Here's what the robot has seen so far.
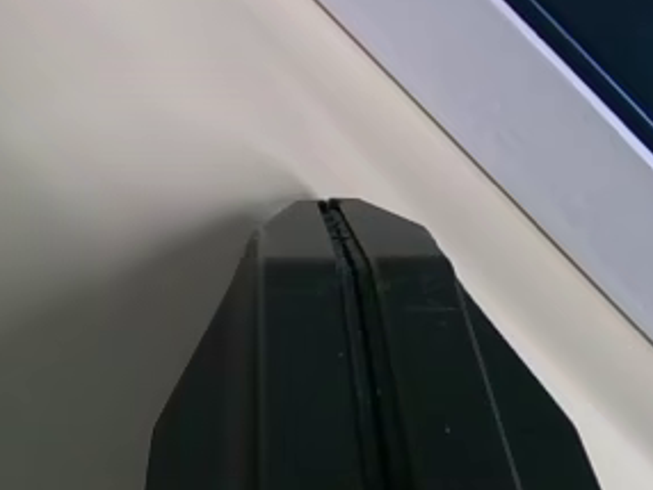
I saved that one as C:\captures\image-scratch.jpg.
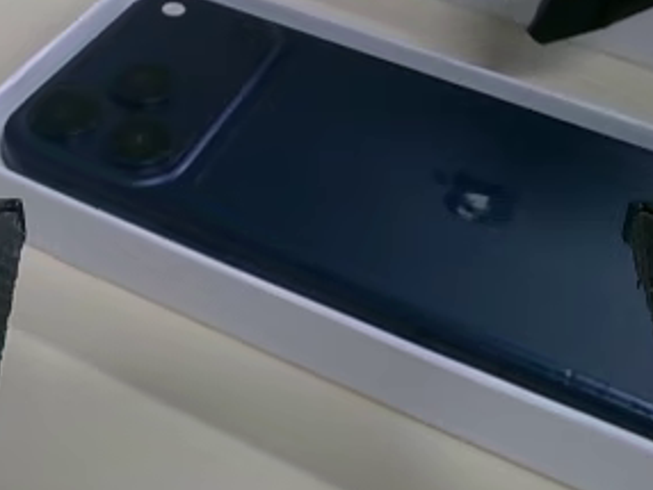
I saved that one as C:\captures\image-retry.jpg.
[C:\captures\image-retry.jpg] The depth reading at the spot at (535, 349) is 17.5 centimeters.
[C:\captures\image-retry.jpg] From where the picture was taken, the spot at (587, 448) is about 16.9 centimeters away.
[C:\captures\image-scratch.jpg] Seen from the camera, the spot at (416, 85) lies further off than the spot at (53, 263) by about 3.1 centimeters.
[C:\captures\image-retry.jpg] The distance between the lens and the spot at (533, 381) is 17.2 centimeters.
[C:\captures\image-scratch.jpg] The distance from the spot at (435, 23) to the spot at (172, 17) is 3.3 centimeters.
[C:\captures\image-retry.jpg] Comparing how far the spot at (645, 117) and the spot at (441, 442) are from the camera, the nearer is the spot at (441, 442).
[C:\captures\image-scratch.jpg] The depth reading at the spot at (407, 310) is 7.0 centimeters.
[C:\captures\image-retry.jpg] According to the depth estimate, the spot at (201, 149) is 20.1 centimeters from the camera.
